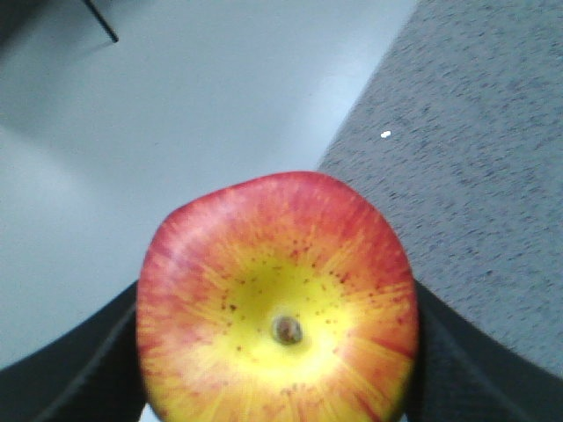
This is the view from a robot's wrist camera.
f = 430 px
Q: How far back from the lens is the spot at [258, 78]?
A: Depth: 1.384 m.
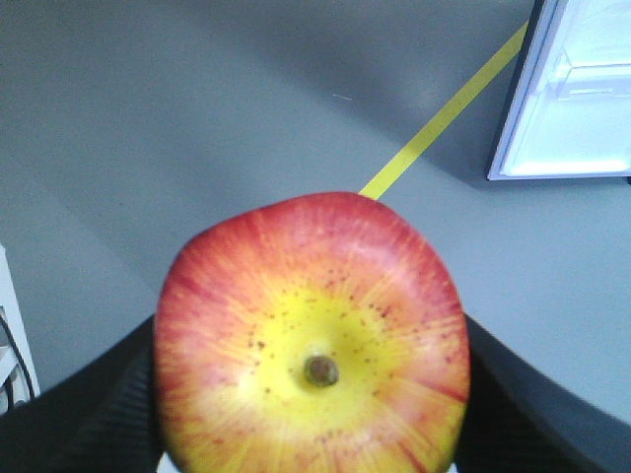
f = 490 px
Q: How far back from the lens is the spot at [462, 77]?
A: Depth: 1.556 m.
